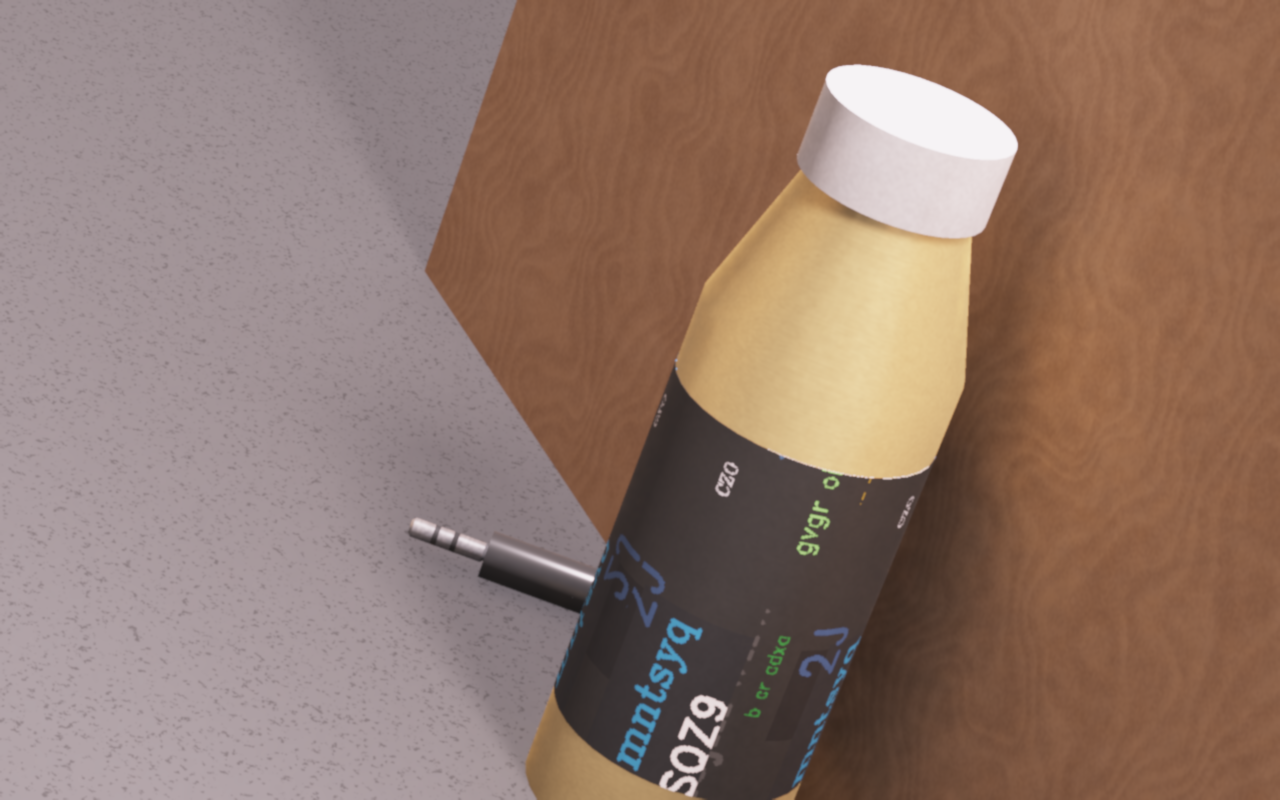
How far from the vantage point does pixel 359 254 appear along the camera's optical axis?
768mm

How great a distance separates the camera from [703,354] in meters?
0.569

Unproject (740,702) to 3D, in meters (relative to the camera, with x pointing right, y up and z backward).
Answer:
(0.015, -0.046, -0.580)

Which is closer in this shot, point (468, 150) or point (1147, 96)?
point (1147, 96)

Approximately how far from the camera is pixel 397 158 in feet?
2.690

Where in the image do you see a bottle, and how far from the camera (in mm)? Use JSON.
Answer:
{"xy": [781, 461], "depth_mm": 563}

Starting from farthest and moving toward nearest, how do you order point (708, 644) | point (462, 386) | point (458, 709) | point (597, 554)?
point (462, 386), point (597, 554), point (458, 709), point (708, 644)

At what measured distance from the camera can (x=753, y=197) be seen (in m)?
0.655

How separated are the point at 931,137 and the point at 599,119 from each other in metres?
0.165

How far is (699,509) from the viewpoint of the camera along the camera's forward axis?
0.571m

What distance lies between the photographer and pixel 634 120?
0.697m

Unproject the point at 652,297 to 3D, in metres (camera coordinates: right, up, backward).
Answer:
(0.002, 0.018, -0.684)

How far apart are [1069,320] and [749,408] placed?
50 millimetres

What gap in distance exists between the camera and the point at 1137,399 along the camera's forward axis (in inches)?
21.64

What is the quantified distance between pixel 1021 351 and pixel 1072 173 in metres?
0.028

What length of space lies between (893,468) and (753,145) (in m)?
0.106

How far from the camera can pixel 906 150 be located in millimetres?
549

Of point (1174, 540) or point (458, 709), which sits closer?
point (1174, 540)
